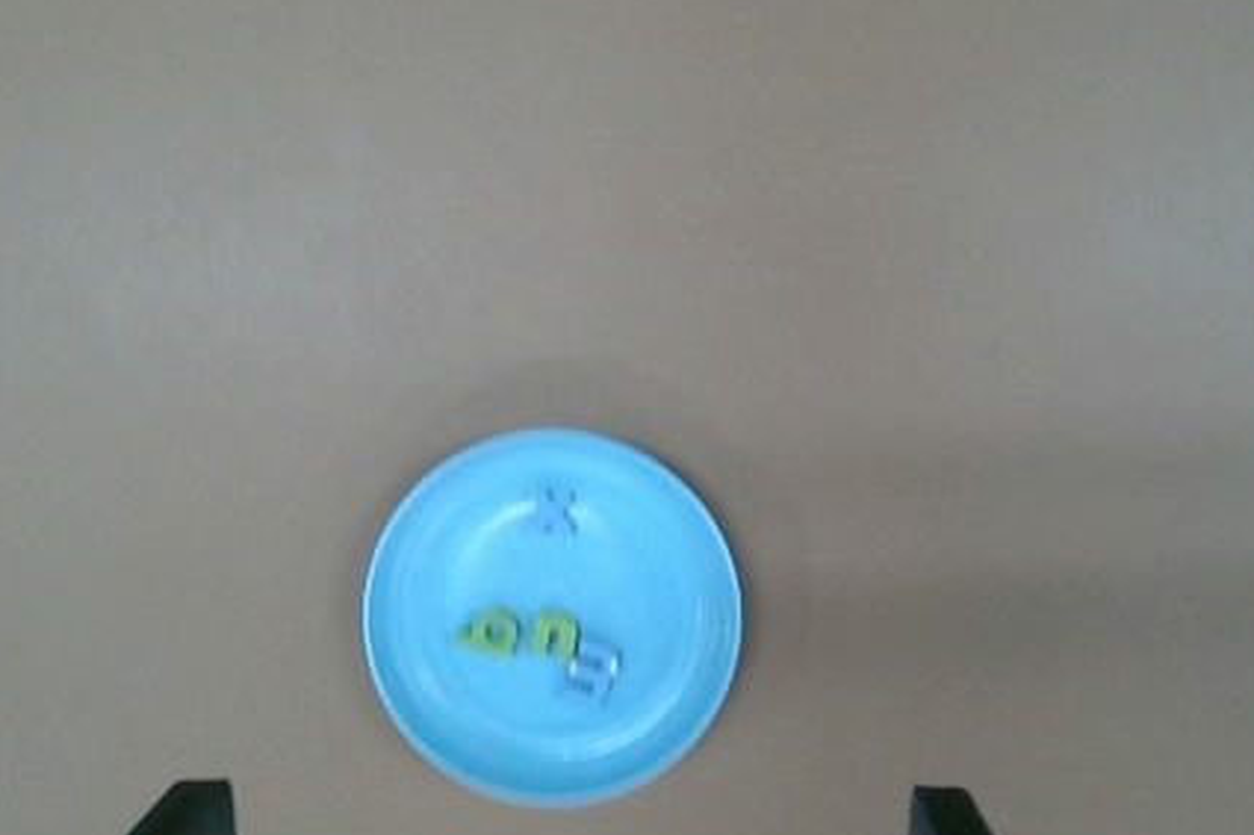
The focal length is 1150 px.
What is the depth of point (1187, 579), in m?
0.631
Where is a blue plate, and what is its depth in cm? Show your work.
Location: (668, 550)
Endpoints: (418, 483), (686, 750)
Span in the image = √((686 − 418)² + (750 − 483)²) = 378 px
True span ≈ 20.1 cm
Depth = focal length × true span / span in the image = 1150 × 20.1 / 378 = 61.2 cm
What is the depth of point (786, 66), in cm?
61.2
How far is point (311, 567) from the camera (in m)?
0.625
